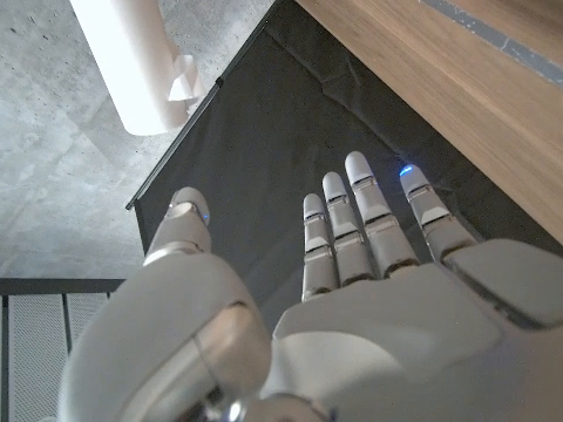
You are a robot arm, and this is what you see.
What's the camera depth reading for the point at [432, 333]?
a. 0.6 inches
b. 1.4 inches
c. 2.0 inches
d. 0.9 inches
c
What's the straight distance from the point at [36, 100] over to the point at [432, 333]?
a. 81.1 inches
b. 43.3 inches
b
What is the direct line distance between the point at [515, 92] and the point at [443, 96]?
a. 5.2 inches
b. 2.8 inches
a
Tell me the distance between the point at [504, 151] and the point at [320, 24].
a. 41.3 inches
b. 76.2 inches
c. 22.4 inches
c
